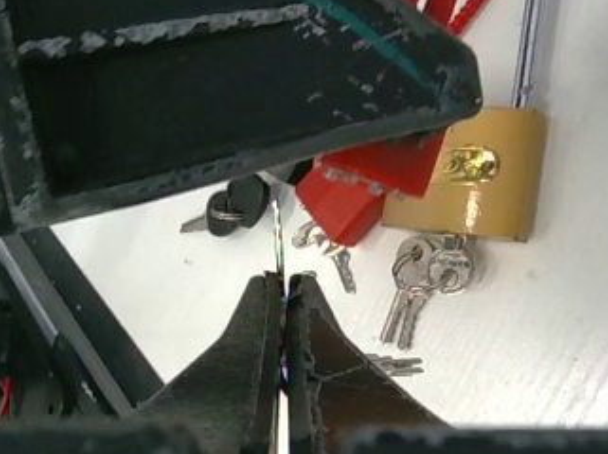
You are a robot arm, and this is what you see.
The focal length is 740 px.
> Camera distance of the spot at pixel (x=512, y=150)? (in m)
About 0.246m.
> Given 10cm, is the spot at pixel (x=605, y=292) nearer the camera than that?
no
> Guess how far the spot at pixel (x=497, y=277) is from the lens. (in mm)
258mm, roughly.
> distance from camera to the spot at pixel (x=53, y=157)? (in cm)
Somewhere near 10.5cm.
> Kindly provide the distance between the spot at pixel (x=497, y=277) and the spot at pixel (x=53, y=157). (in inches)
I get 7.3in.
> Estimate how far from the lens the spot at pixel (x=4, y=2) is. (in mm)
Depth: 93mm.
